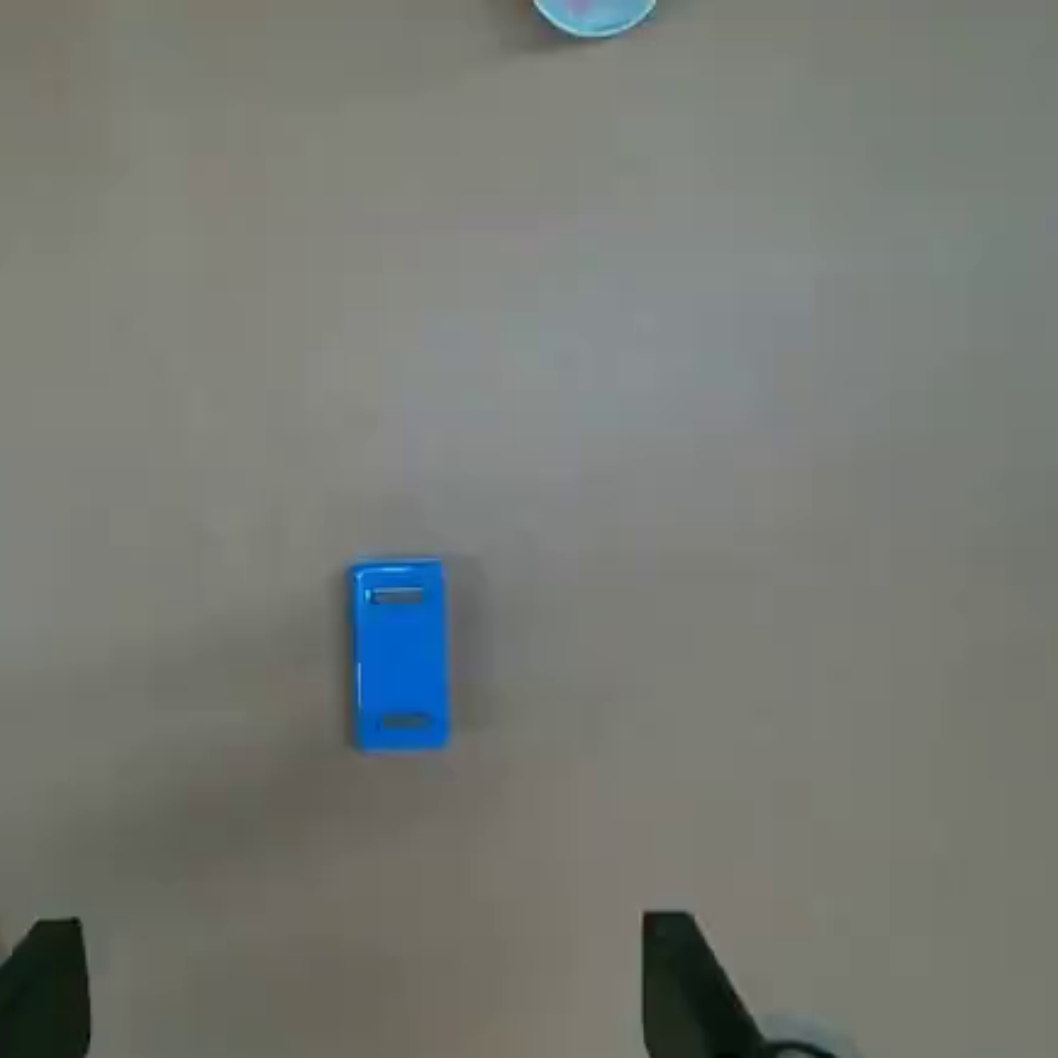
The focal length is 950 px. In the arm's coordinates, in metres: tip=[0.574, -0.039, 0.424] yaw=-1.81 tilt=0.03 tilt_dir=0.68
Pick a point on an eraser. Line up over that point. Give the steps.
Eraser: pixel (401, 652)
Where the gripper would land: (429, 620)
Offset right in the picture ~ -0.017 m
Offset up in the picture ~ -0.018 m
Picture right, in the arm's axes = (cos(yaw), sin(yaw)) = (cos(-1.81), sin(-1.81)) = (-0.237, -0.972)
Picture up, in the arm's axes = (-sin(yaw), cos(yaw)) = (0.972, -0.237)
Move = offset right * picture right + offset up * picture up = -0.017 * (-0.237, -0.972) + (-0.018) * (0.972, -0.237) = (-0.013, 0.021) m
Target = tip + move = (0.574, -0.039) + (-0.013, 0.021) = (0.561, -0.018) m
Length of the move = sqrt((-0.013)**2 + 0.021**2) = 0.025 m
Lined up to begin with (within 0.02 m)? 0.025 >= 0.02, so no
